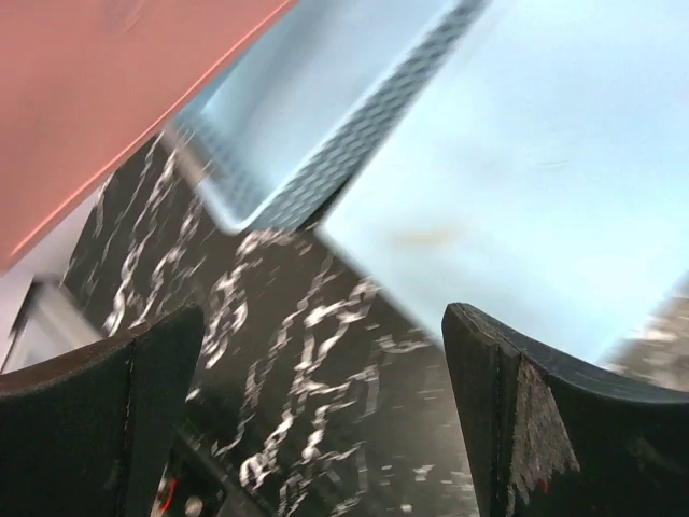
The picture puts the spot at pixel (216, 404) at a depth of 0.438 m.
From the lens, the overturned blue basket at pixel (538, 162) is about 0.245 m away.
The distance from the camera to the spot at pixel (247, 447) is 0.418 m.
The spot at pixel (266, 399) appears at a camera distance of 0.412 m.
